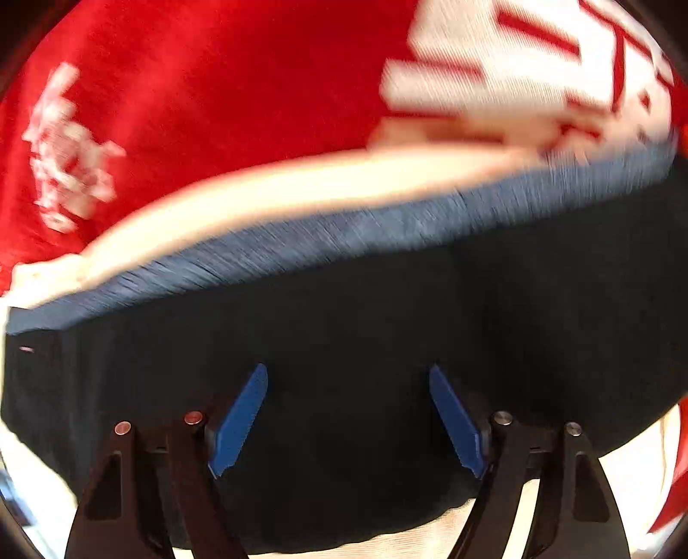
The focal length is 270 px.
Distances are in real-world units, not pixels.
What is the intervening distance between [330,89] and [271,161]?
66mm

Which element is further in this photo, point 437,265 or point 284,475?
point 437,265

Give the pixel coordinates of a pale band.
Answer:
(279, 198)

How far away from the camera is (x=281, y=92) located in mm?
110

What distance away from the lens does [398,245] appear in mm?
157

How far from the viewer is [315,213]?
0.152m

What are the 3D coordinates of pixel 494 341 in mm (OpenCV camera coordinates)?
(83, 27, 128)

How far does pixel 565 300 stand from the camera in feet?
0.391

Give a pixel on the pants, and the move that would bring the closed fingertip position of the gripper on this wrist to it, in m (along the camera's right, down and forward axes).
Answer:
[387, 322], offset (0.023, -0.018, 0.008)

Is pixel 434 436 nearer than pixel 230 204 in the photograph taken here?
Yes

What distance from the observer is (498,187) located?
0.152m

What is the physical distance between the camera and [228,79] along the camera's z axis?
0.310 ft

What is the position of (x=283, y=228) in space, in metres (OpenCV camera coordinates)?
(-0.036, -0.037, 0.151)

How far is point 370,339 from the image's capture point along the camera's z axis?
5.32 inches

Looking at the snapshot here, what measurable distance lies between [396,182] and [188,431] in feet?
0.545

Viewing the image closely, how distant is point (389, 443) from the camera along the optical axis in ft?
0.363

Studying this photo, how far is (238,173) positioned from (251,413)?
15.2 centimetres

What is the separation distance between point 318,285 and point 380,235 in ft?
0.156
